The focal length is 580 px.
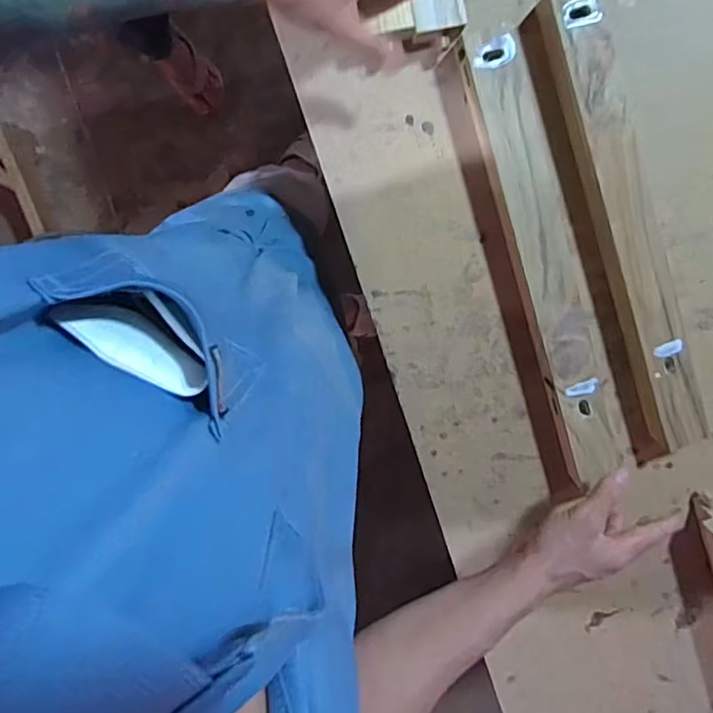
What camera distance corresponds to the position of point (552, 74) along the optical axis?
1.656ft

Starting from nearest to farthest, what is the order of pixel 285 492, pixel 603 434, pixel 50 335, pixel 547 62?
1. pixel 50 335
2. pixel 285 492
3. pixel 547 62
4. pixel 603 434

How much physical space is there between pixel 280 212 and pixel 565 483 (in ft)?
1.382

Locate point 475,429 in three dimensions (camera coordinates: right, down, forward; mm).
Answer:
(128, 72, 616)

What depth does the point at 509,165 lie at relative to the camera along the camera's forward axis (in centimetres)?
49.1

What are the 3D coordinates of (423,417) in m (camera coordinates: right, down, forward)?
(0.073, 0.058, 0.612)

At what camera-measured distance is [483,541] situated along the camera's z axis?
25.62 inches

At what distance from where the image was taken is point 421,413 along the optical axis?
2.005 feet

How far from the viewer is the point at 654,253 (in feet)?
1.689

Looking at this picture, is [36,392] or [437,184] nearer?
[36,392]

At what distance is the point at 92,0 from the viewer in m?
0.305

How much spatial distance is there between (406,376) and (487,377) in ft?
0.275

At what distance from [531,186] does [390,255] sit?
0.495ft

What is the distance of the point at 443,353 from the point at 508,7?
0.342 metres

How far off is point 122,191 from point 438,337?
104.0 centimetres

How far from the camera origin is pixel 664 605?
679 mm

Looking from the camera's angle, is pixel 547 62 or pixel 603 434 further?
pixel 603 434

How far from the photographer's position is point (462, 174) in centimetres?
53.7

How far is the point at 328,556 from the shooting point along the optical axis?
33.4 centimetres

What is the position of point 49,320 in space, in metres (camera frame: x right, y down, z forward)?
(-0.122, -0.017, 0.250)

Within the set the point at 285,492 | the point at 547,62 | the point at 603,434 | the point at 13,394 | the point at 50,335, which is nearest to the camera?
the point at 13,394

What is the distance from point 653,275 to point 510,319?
14.4 centimetres

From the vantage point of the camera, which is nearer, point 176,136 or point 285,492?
point 285,492
